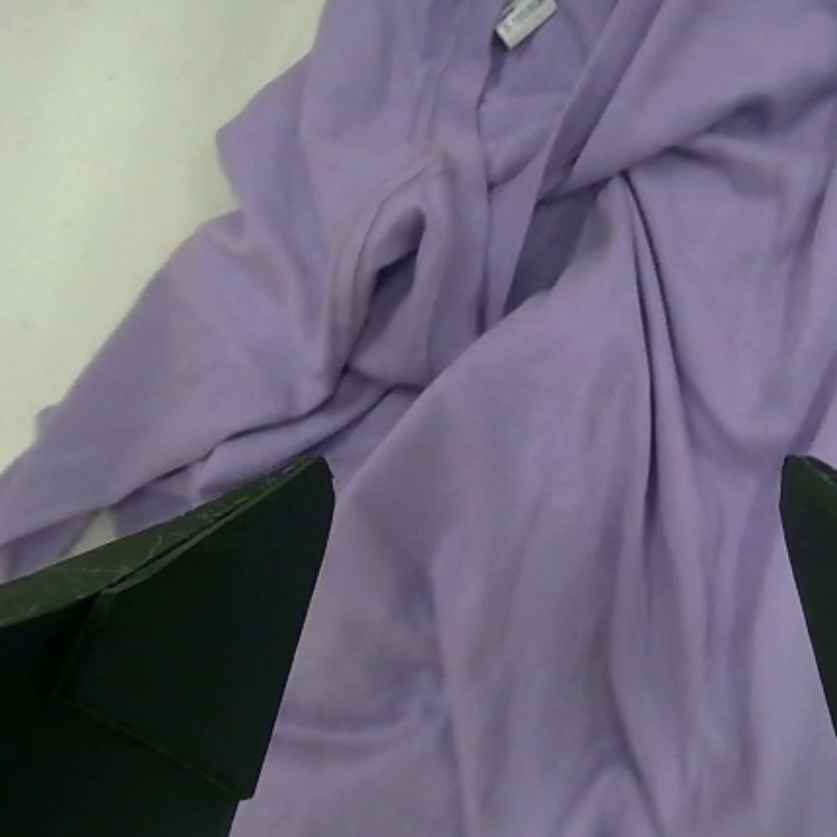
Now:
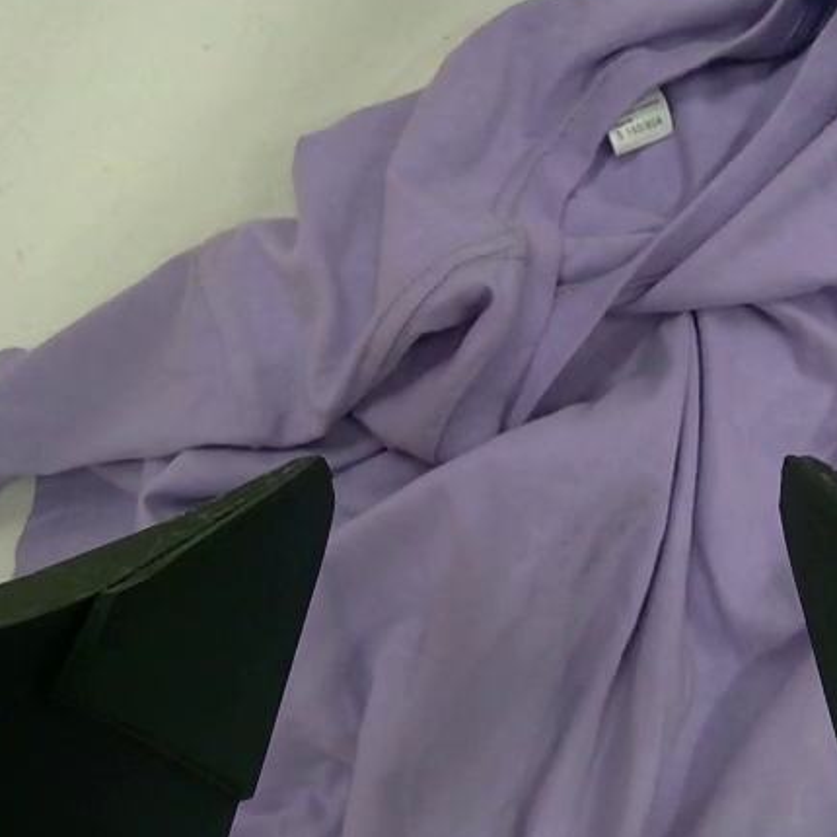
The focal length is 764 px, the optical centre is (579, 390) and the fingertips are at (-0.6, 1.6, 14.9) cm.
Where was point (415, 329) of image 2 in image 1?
[368, 269]
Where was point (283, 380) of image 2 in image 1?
[278, 355]
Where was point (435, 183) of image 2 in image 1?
[347, 131]
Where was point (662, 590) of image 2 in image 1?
[664, 433]
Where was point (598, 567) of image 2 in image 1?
[600, 430]
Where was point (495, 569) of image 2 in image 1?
[508, 459]
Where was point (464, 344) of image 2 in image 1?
[417, 268]
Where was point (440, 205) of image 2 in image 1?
[358, 149]
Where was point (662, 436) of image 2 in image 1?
[623, 295]
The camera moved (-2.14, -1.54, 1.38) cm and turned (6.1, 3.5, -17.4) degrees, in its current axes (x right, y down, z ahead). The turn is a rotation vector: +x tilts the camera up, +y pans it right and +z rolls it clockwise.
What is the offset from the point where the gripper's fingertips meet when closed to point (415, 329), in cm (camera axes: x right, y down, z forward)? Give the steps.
Match in image 1: (368, 269)
Lens distortion: small
Corrected for the turn = (368, 269) rotated by (-6.1, -3.5, 17.4) degrees = (355, 284)
Parallax in x = 355 − 415 = -60 px
Pixels from centre = 355 − 579 = -224 px
Depth = (focal length × move right − pixels from centre × move ahead) / parallax = (764 × (-2.14) − (-224) × 1.38) / (-60) = (-1634.96 − (-309.12)) / (-60) = -1325.84 / (-60) = 22.1 cm
Right of the camera = (x − centre x) × depth / focal length = (415 − 579) × 22.1 / 764 = -4.7 cm
Down from the camera = (y − centre y) × depth / focal length = (329 − 390) × 22.1 / 764 = -1.8 cm
Offset = (right, down, depth) − fingertips = (-4.7, -1.8, 22.1) − (-0.6, 1.6, 14.9) = (-4.1, -3.4, 7.2) cm
Between the fingers? no
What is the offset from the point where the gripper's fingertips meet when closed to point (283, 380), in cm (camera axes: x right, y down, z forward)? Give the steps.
Match in image 1: (278, 355)
Lens distortion: small
Corrected for the turn = (278, 355) rotated by (-6.1, -3.5, 17.4) degrees = (238, 338)
Parallax in x = 238 − 283 = -45 px
Pixels from centre = 238 − 579 = -341 px
Depth = (focal length × move right − pixels from centre × move ahead) / parallax = (764 × (-2.14) − (-341) × 1.38) / (-45) = (-1634.96 − (-470.58)) / (-45) = -1164.38 / (-45) = 25.9 cm
Right of the camera = (x − centre x) × depth / focal length = (283 − 579) × 25.9 / 764 = -10.0 cm
Down from the camera = (y − centre y) × depth / focal length = (380 − 390) × 25.9 / 764 = -0.3 cm
Offset = (right, down, depth) − fingertips = (-10.0, -0.3, 25.9) − (-0.6, 1.6, 14.9) = (-9.4, -1.9, 11.0) cm
Between the fingers? no
